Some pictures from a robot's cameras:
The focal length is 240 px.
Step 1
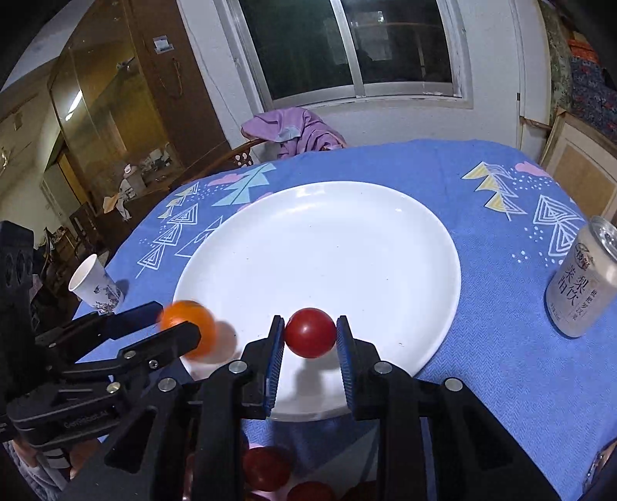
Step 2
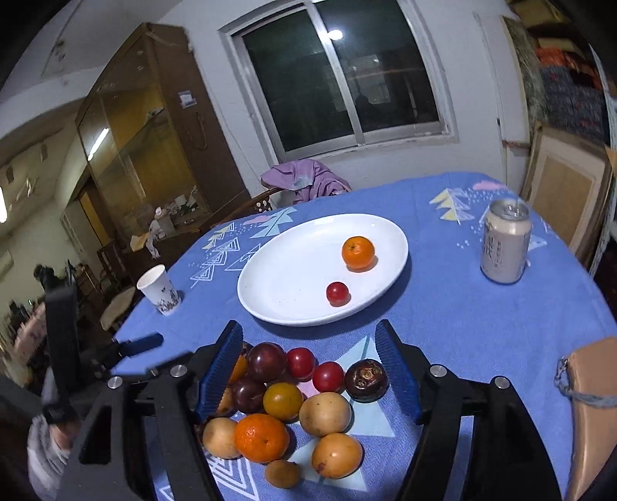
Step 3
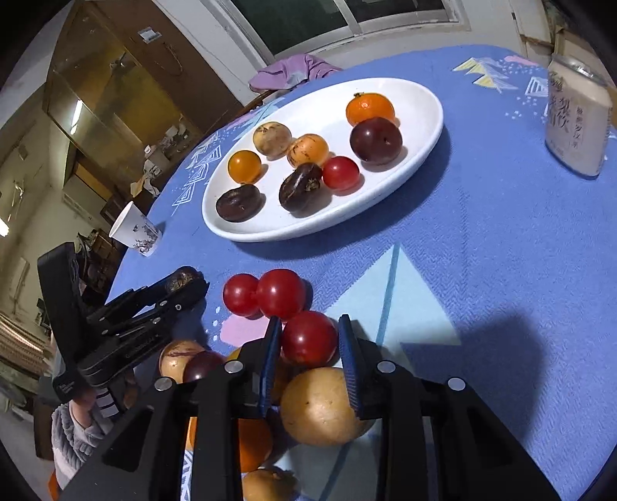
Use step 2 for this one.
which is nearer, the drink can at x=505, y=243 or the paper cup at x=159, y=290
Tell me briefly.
Going with the drink can.

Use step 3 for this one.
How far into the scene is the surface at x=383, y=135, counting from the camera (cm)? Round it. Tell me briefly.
Around 15 cm.

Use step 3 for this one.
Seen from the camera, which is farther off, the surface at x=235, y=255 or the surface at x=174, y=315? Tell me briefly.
the surface at x=235, y=255

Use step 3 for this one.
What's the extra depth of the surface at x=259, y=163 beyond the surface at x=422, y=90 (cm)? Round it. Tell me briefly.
8 cm behind.

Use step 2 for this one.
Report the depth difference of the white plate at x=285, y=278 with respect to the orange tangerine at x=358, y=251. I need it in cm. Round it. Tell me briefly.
The white plate at x=285, y=278 is 5 cm farther back.

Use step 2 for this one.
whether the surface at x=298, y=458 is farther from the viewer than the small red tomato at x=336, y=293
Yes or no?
No.

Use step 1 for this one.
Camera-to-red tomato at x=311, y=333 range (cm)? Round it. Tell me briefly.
About 11 cm from the camera.

